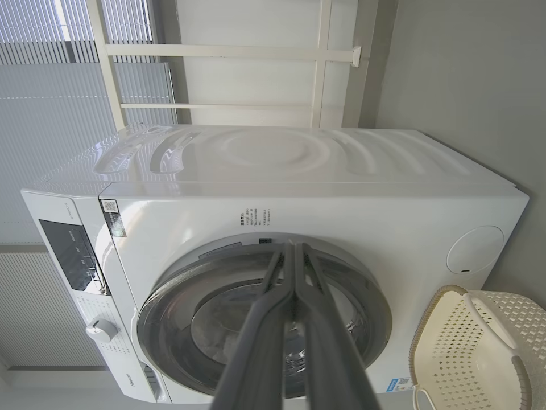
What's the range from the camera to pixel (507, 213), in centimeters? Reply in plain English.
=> 42.6cm from the camera.
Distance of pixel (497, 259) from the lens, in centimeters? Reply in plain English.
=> 49.8cm or so.
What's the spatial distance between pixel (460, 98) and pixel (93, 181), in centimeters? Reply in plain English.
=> About 76.0cm, straight-line.
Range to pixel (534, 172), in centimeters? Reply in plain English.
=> I'd estimate 42.9cm.
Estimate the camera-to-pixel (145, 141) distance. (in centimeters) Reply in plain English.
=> 58.2cm.
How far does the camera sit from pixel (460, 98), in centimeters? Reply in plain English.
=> 61.2cm from the camera.
